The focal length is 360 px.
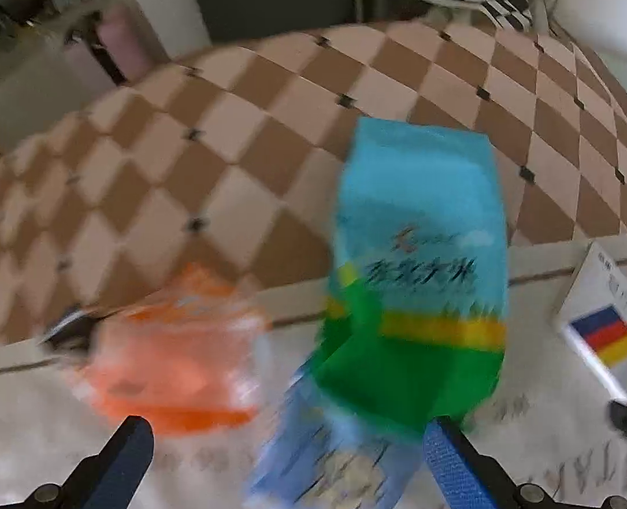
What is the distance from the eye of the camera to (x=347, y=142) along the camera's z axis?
22.4cm

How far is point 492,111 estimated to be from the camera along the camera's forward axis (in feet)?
0.755

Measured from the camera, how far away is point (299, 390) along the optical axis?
151 millimetres

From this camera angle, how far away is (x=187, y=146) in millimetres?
236

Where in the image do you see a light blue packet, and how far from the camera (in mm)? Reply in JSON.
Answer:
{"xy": [330, 486], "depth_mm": 136}

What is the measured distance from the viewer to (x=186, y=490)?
15.4 cm

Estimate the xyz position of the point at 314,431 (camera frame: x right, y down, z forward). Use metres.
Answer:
(0.001, 0.079, 0.144)

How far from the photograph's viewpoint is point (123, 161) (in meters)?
0.239

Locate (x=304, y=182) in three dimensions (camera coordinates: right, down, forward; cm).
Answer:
(-0.5, -4.5, 21.5)

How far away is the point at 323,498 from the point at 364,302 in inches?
3.67

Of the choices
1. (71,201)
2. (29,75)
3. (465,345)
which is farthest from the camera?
(29,75)

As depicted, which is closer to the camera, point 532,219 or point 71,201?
point 532,219

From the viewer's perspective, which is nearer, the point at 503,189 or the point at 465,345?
the point at 465,345

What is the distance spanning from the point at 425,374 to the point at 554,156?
20.2cm

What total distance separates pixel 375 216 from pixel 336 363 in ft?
0.229

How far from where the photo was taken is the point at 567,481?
0.137 metres

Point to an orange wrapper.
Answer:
(180, 364)

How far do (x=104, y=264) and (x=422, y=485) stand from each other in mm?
237

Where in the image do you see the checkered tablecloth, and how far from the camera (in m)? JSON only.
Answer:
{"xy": [260, 99], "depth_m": 0.246}

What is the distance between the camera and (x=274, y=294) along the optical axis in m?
0.190
